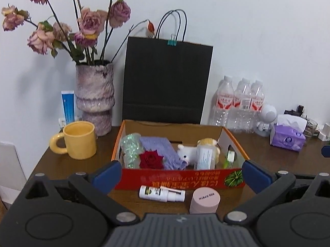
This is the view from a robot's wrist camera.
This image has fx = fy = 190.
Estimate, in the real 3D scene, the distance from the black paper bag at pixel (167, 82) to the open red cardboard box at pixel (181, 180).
Roughly 295 millimeters.
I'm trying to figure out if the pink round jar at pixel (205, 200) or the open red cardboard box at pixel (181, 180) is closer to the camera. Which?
The pink round jar.
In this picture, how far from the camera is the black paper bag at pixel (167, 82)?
Roughly 564 millimeters.
